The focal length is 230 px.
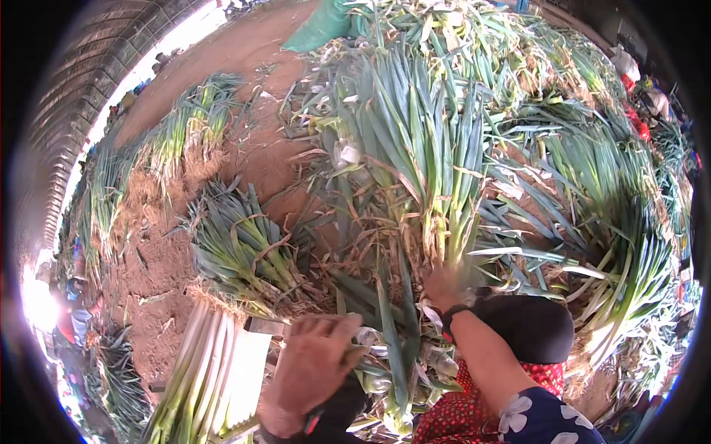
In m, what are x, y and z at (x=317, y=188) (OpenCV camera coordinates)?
(-0.189, -0.172, 0.942)

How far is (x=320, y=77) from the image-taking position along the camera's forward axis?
1295 millimetres

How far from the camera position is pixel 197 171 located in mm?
1097

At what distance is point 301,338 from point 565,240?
3.502 ft

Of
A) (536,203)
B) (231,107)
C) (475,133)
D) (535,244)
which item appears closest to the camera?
(535,244)

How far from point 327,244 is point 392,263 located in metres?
0.256

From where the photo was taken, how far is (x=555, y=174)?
2.587ft

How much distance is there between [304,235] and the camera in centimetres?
88.1

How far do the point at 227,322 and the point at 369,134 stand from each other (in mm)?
825

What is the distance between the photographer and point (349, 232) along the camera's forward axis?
846 mm

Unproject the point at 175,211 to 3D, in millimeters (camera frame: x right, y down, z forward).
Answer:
(-1229, -117, 1116)

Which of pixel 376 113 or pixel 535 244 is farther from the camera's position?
pixel 376 113

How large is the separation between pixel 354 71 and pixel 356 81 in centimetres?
8.5

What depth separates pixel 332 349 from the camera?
22.9cm

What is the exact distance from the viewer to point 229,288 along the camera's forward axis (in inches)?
27.80

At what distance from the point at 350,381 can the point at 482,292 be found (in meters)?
0.513

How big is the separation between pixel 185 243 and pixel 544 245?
1772 millimetres

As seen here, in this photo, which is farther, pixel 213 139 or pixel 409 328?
pixel 213 139

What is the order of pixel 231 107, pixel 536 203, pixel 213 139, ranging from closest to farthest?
pixel 536 203 → pixel 213 139 → pixel 231 107

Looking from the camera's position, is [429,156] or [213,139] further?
[213,139]

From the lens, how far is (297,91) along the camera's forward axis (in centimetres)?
128.5

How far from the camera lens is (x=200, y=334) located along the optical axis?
45.4cm

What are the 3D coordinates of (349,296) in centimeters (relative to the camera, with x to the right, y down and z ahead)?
(-4.3, 23.3, 76.5)
